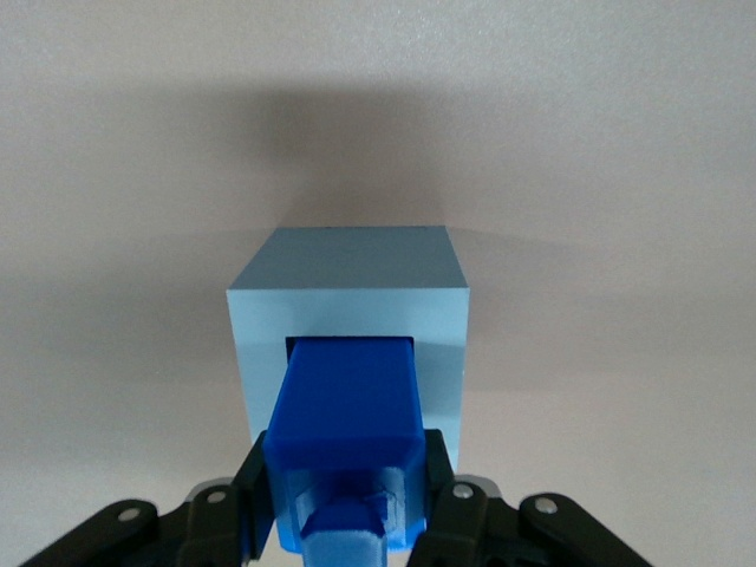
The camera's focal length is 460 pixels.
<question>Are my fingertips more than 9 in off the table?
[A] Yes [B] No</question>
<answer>[B] No</answer>
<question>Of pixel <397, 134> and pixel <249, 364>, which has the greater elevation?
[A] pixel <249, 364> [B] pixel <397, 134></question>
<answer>[A] pixel <249, 364></answer>
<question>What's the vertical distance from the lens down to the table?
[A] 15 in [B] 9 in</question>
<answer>[B] 9 in</answer>
